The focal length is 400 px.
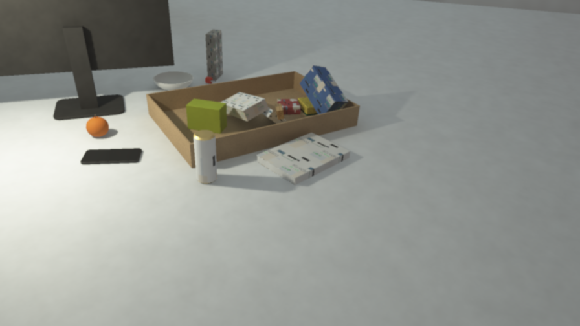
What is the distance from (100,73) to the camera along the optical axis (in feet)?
5.647

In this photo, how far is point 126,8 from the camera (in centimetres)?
130.1

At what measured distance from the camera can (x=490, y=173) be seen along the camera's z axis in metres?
1.173

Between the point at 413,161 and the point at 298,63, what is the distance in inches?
38.26

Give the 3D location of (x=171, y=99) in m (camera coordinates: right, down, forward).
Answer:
(-0.414, -0.222, 1.408)

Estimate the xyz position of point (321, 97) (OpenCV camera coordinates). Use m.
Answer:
(0.108, -0.223, 1.385)

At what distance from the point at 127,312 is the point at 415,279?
540mm

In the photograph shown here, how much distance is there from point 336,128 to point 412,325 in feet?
2.502

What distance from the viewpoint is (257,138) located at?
1189 millimetres

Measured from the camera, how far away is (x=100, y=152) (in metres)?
1.145

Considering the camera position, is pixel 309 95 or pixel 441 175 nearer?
pixel 441 175

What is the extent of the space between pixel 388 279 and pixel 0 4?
4.276 feet

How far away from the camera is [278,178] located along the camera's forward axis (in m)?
1.090

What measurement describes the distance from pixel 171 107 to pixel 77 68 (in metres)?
0.316

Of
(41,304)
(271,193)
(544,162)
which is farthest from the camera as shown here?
(544,162)

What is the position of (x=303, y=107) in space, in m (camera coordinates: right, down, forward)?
(0.048, -0.200, 1.464)

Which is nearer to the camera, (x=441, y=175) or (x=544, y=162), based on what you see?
(x=441, y=175)

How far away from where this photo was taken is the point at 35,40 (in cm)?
125.2

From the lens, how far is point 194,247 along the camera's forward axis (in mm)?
848

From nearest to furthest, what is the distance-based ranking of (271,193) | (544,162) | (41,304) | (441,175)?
1. (41,304)
2. (271,193)
3. (441,175)
4. (544,162)

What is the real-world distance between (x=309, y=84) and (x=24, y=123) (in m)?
0.938

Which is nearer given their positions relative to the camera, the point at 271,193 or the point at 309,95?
the point at 271,193

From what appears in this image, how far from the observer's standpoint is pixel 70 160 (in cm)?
111.6
